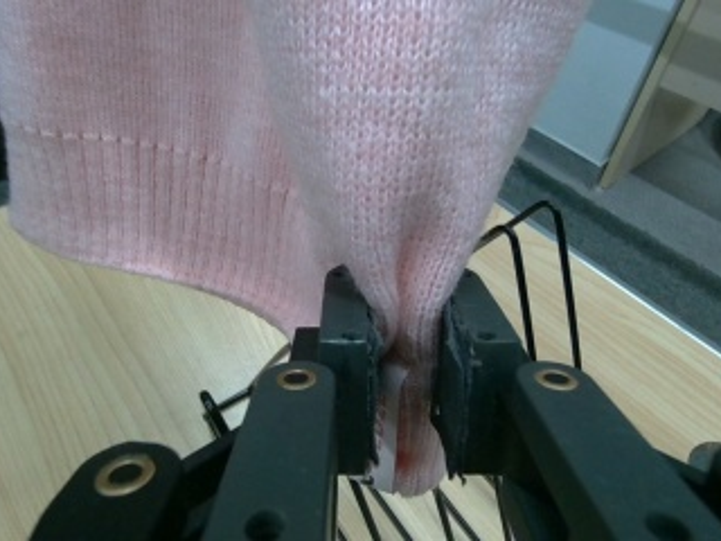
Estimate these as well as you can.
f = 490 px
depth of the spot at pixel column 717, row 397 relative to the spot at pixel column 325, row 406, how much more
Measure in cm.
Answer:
about 27.4 centimetres
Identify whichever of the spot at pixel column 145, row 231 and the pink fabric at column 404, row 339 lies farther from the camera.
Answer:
the spot at pixel column 145, row 231
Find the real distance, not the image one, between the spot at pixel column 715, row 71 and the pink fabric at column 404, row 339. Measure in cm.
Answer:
about 134.8 centimetres
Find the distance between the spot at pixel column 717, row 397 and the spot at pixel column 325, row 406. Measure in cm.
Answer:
about 38.0 centimetres
